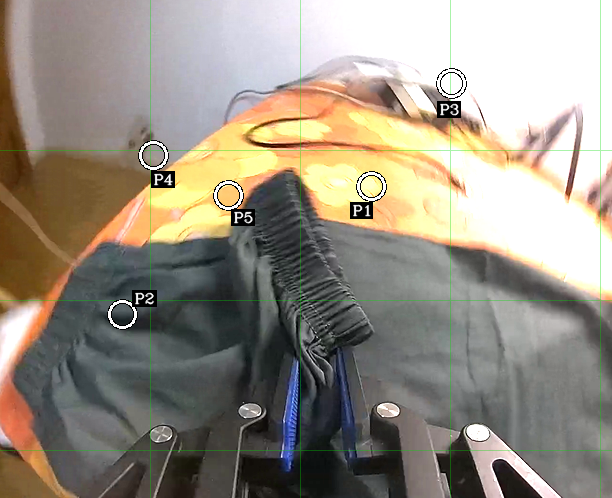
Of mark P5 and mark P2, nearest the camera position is mark P2.
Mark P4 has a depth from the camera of 73.3 cm.
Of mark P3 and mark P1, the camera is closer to mark P1.
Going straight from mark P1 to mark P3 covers 37.5 cm.
